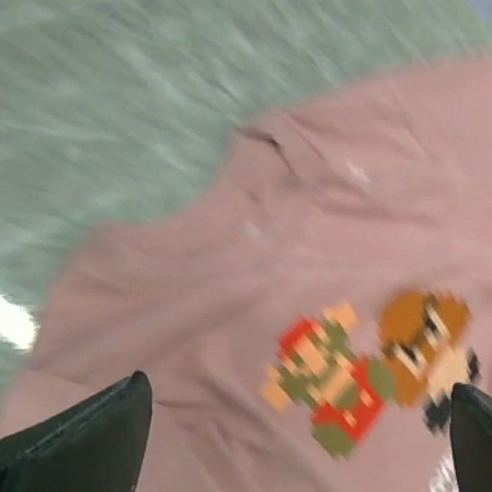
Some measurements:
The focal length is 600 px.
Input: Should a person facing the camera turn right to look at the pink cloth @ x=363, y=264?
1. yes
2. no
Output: 2
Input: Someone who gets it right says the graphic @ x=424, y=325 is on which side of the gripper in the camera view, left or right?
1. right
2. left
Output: 1
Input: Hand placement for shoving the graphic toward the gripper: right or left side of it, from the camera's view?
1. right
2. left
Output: 1
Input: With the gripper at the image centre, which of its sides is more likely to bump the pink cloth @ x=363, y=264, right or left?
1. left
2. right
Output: 2
